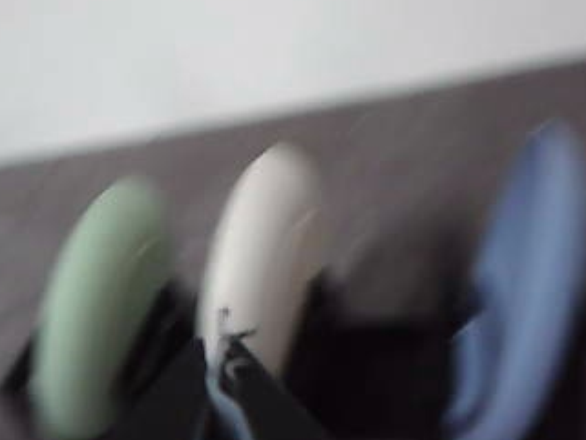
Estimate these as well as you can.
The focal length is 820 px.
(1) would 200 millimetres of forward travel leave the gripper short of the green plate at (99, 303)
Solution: Yes
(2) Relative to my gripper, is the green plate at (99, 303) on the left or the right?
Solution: left
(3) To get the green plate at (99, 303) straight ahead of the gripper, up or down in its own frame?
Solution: Down
